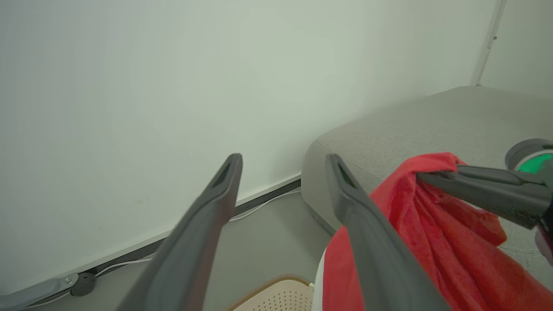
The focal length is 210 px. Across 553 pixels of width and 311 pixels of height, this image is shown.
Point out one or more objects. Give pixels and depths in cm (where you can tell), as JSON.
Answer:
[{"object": "sofa", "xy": [432, 125], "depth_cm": 56.1}, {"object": "lifted garment", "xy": [432, 242]}]

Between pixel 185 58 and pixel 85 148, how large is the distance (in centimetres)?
29.2

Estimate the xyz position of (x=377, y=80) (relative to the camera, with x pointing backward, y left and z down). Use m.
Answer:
(-0.883, -0.431, -0.295)

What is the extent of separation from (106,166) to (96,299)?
0.351 meters

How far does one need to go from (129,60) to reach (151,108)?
108mm

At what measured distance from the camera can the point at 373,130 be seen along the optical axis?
1.860 feet

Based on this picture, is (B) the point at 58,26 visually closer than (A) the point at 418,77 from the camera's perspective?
Yes

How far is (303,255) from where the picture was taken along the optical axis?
0.608 meters

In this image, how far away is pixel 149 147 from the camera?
0.509 m

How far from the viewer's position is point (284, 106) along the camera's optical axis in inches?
26.96

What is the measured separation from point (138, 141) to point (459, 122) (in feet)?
2.730

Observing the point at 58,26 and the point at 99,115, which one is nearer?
the point at 58,26

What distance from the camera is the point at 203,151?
594 mm

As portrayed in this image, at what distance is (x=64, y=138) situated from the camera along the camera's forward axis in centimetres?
40.8

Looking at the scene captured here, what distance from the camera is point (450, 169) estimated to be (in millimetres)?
135

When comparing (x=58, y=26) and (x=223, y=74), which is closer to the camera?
(x=58, y=26)

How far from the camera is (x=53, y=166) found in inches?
16.35

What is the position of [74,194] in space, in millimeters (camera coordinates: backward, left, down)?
(-456, 457, 101)
